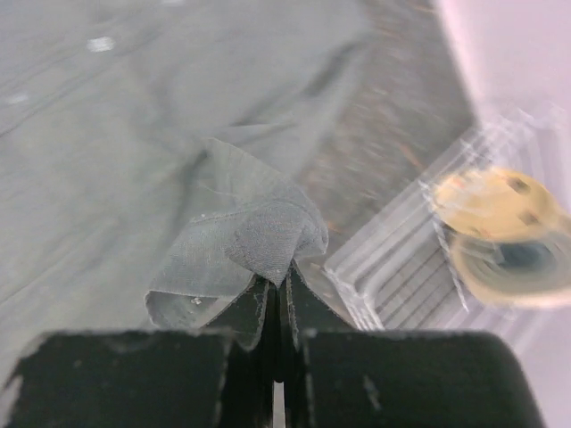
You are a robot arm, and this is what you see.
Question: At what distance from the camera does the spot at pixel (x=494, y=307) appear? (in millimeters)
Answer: 589 millimeters.

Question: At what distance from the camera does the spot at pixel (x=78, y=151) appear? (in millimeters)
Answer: 326 millimeters.

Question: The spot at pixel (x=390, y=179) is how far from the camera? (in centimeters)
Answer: 50.0 centimeters.

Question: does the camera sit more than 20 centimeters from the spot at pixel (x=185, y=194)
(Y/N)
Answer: Y.

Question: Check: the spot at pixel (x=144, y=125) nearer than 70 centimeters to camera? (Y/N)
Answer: Y.

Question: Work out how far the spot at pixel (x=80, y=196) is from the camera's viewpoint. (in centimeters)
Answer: 33.2 centimeters.

